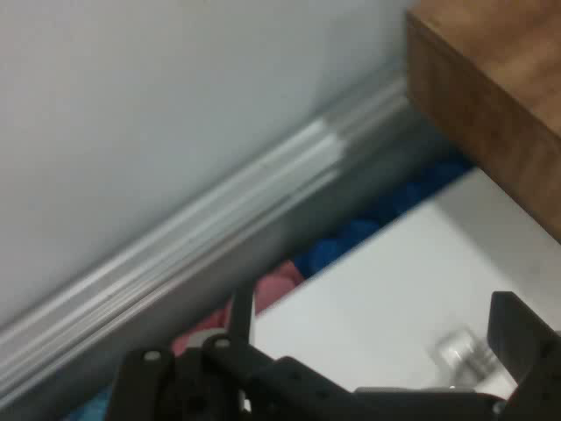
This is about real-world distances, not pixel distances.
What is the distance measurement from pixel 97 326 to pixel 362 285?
0.34m

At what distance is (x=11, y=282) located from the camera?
0.58m

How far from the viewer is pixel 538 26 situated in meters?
0.43

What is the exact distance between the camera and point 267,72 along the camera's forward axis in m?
0.55

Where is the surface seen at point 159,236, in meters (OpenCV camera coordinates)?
(-0.143, 0.031, 0.628)

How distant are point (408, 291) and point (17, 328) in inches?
17.61

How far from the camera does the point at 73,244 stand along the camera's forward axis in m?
0.59

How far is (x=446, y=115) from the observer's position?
538 millimetres

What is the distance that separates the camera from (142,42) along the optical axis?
442mm

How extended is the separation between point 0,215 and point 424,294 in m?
0.41

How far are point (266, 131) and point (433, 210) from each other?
0.689 ft

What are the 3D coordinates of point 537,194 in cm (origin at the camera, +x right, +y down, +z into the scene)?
(22.4, -1.4, 46.7)

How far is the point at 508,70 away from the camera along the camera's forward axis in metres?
0.42

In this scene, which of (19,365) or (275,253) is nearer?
(19,365)

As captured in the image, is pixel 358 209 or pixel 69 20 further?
pixel 358 209

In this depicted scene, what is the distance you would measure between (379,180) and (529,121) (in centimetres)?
37.6

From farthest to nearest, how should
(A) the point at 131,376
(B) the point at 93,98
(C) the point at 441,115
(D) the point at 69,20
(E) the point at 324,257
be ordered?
1. (E) the point at 324,257
2. (C) the point at 441,115
3. (B) the point at 93,98
4. (D) the point at 69,20
5. (A) the point at 131,376

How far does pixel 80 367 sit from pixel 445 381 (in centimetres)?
49.6

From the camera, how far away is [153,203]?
60.6 centimetres

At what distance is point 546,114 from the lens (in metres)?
0.40

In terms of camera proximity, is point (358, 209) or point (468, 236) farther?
point (358, 209)

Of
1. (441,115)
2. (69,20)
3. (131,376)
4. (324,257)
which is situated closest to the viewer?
(131,376)

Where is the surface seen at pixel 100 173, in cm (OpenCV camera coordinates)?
(-17.9, -3.6, 52.9)
